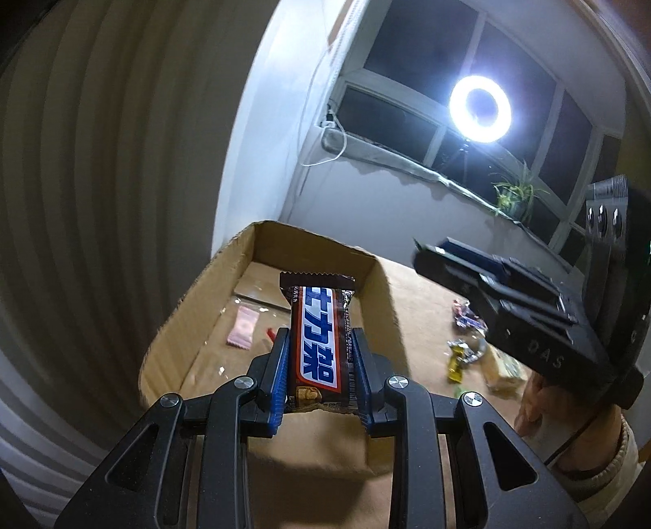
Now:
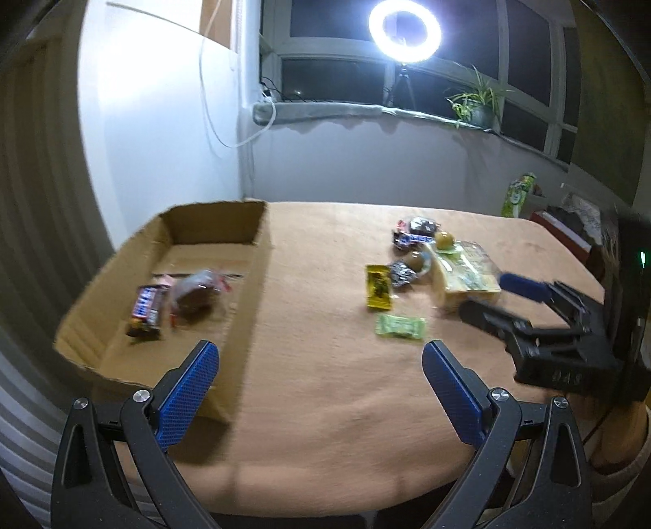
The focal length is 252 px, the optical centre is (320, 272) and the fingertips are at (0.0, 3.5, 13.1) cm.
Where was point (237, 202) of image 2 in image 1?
[338, 244]
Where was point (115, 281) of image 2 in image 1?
[204, 297]
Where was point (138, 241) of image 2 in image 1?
[232, 250]
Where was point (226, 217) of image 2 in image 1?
[322, 251]
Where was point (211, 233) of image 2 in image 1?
[297, 260]
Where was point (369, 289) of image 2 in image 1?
[451, 364]
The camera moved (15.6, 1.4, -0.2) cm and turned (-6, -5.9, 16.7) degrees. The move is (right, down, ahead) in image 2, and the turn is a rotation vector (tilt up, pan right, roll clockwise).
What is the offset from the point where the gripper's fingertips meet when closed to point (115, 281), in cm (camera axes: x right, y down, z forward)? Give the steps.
Match in image 1: (204, 297)
Lens distortion: too large to triangulate
Estimated depth ≈ 20.6 cm
Right of the camera ≈ -22.4 cm
Down from the camera ≈ 1.1 cm
From the fingertips = (right, down, depth) − fingertips = (-22.4, 1.1, 20.6) − (0.0, 3.5, 13.1) = (-22.4, -2.4, 7.5) cm
Between the fingers? no
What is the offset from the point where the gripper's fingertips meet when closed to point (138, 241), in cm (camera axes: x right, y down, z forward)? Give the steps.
Match in image 1: (232, 250)
Lens distortion: too large to triangulate
Estimated depth ≈ 25.2 cm
Right of the camera ≈ -22.7 cm
Down from the camera ≈ -3.8 cm
From the fingertips = (right, down, depth) − fingertips = (-22.7, -3.8, 25.2) − (0.0, 3.5, 13.1) = (-22.7, -7.3, 12.1) cm
Between the fingers? no
